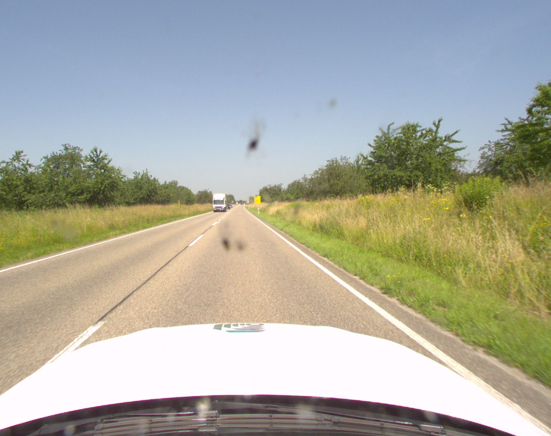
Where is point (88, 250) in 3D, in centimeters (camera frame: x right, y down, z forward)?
(-647, 113, 1004)

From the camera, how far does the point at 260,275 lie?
22.2 ft

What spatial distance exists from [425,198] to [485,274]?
6607mm

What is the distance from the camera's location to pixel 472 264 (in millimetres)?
6900

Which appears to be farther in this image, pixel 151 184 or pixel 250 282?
pixel 151 184

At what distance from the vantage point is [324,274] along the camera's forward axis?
698cm

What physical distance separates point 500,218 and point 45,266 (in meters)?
11.1

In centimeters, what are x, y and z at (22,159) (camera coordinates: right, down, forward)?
(-2935, -662, 3230)

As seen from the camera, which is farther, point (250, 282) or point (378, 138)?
point (378, 138)

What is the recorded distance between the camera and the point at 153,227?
20693mm

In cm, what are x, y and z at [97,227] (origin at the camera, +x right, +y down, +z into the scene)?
(-1058, 54, 1720)

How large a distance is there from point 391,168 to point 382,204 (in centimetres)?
1569

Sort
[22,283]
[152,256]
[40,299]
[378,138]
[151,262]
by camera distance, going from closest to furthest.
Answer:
[40,299]
[22,283]
[151,262]
[152,256]
[378,138]

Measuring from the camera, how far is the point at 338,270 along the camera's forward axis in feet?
24.3

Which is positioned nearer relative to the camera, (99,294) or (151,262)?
(99,294)

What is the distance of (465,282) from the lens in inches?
265

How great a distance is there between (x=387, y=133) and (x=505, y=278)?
2540 centimetres

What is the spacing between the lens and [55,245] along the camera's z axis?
11.8 m

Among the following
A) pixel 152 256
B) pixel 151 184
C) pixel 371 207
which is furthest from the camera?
pixel 151 184

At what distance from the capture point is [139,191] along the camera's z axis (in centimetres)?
5775

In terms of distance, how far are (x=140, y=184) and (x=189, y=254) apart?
181 ft

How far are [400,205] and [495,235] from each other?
4978mm

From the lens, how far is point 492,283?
6.40 meters
